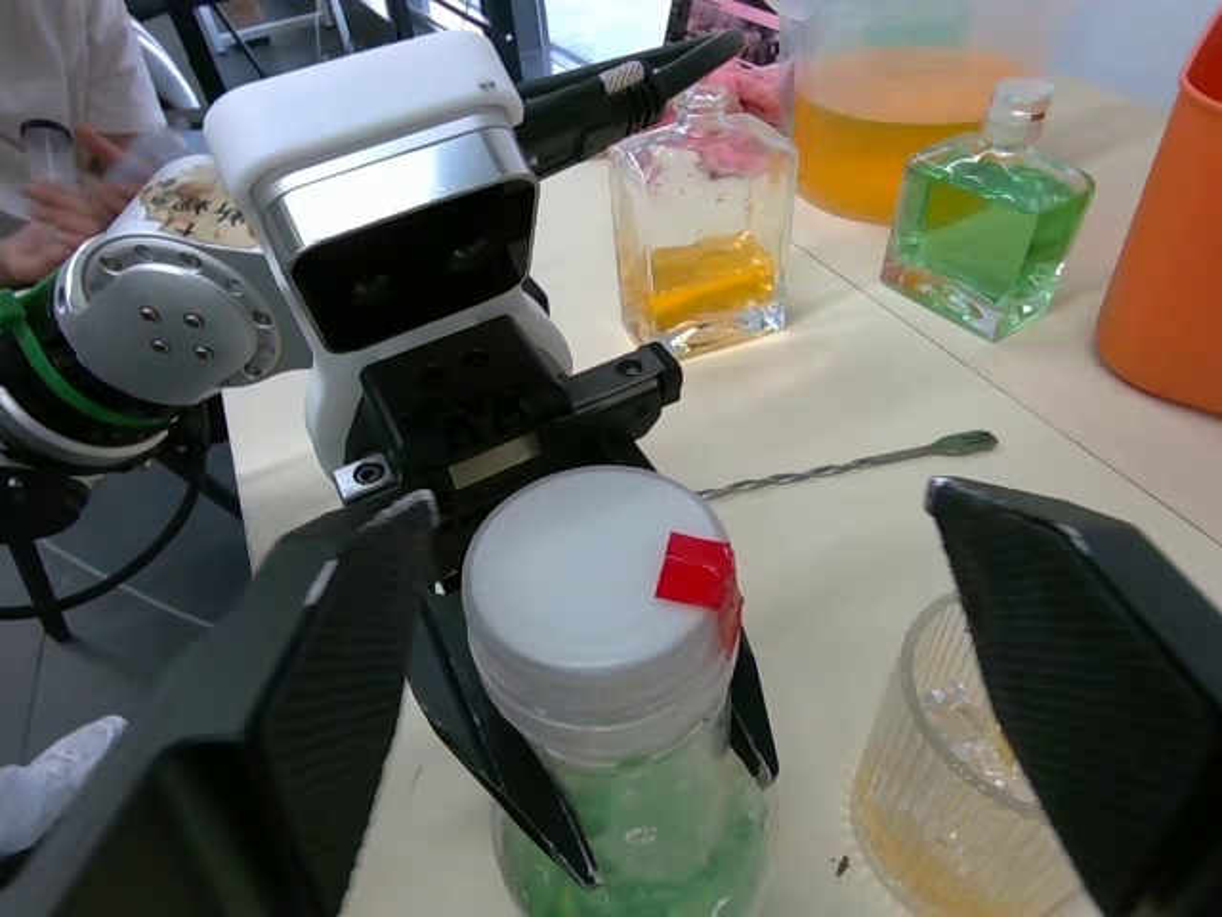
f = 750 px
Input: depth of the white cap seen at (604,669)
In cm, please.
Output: roughly 9.9 cm
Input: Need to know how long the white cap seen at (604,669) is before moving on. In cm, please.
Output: roughly 4.5 cm
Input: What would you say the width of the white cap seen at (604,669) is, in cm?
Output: roughly 3.2 cm
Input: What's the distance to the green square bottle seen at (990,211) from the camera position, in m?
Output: roughly 0.396 m
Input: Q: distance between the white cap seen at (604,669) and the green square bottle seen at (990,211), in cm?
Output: roughly 39.4 cm
